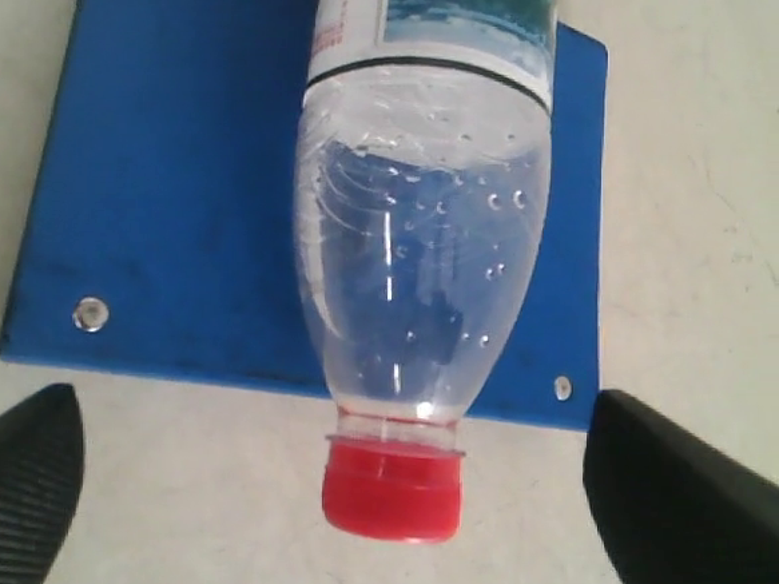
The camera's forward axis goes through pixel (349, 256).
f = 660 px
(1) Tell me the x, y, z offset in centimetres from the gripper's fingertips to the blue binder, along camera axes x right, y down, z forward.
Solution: (-4.8, -4.2, 4.9)
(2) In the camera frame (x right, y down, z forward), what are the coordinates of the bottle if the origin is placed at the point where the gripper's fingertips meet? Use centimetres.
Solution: (1.7, -5.2, 2.6)
